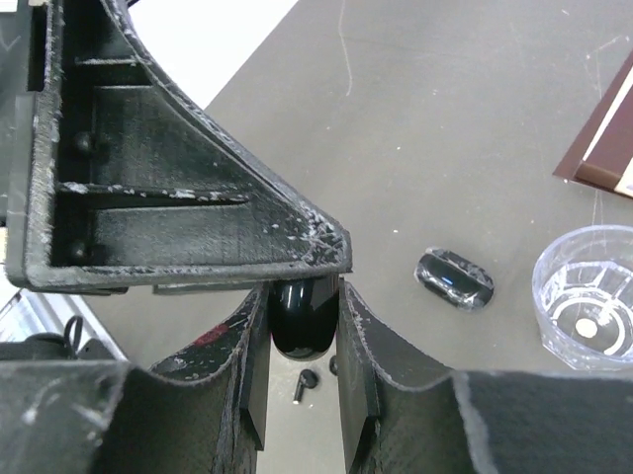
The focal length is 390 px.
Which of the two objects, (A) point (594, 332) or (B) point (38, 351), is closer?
(A) point (594, 332)

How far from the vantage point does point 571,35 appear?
420mm

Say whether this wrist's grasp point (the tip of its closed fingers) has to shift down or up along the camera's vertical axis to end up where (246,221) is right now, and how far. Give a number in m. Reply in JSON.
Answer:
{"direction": "up", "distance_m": 0.025}

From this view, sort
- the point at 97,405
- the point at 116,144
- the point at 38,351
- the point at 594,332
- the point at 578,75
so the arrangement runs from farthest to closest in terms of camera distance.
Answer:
the point at 578,75, the point at 38,351, the point at 594,332, the point at 116,144, the point at 97,405

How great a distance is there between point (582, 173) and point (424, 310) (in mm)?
181

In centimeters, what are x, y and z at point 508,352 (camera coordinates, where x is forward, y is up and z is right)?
(30.6, -8.9, 15.3)

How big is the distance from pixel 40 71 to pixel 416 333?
1.027 ft

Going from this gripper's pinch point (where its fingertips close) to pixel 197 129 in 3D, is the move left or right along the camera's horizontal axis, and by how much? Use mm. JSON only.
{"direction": "left", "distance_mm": 31}

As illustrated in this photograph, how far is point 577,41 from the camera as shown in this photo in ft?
1.357

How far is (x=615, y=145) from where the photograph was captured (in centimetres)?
34.6

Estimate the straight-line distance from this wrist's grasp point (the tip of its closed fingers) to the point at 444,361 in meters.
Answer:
0.219

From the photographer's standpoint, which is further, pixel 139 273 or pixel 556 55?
pixel 556 55

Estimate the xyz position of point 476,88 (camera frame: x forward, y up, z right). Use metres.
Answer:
(0.438, 0.173, 0.182)

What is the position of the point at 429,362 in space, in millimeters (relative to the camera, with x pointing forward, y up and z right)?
(78, -25, 23)

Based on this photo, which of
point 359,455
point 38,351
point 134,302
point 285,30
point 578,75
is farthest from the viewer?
point 285,30

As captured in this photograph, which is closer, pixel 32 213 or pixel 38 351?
pixel 32 213

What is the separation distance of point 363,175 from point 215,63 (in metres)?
0.382

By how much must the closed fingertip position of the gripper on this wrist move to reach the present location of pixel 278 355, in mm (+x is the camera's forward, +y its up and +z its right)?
(233, -93, -34)

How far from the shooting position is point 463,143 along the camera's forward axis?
1.345 ft

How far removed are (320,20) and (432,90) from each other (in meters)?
0.271

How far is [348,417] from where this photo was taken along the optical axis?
99mm

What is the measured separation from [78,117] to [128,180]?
21 mm

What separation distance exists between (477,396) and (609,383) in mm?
12

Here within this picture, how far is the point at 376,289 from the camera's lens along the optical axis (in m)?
0.373

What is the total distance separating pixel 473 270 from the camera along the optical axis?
322 mm

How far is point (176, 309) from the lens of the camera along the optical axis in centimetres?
45.9

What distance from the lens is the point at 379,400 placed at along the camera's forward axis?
6.1 cm
